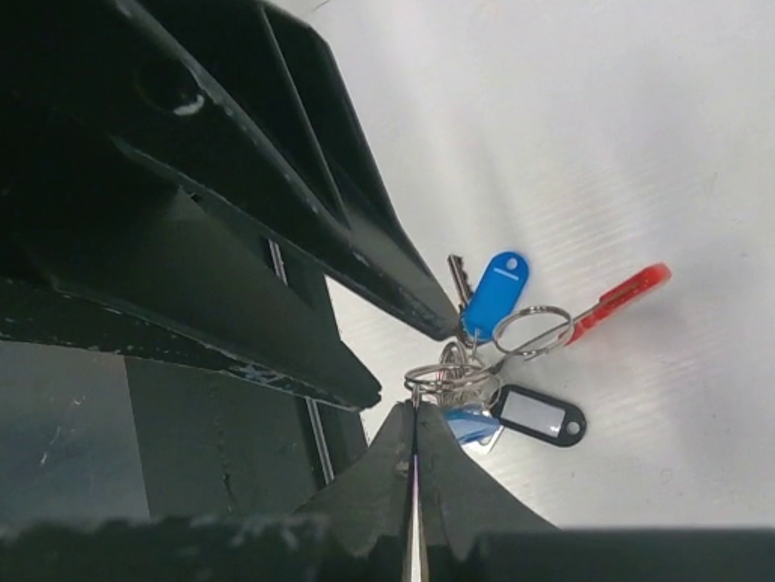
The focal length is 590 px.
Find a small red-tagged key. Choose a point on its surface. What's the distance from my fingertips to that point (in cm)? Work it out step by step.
Where the fingertips would meet: pixel (415, 418), depth: about 14.9 cm
Small red-tagged key: pixel (655, 273), depth: about 27.4 cm
Ahead = object depth - fingertip depth = 27.4 - 14.9 = 12.5 cm
Right of the fingertips: about 11.1 cm
Down from the fingertips: about -5.3 cm
Total distance = sqrt(ahead^2 + right^2 + down^2) = sqrt(12.5^2 + 11.1^2 + (-5.3)^2) = 17.5 cm
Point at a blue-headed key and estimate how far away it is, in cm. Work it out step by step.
Position in the image: (498, 291)
Edge pixels: (475, 336), (516, 254)
Apparent size = sqrt((516 - 475)^2 + (336 - 254)^2) = 92 px
Physical size: about 4.8 cm
Depth = focal length * physical size / apparent size = 590 * 4.8 / 92 = 30.8 cm
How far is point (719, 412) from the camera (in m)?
0.26
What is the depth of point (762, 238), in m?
0.26
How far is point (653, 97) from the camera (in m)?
0.29
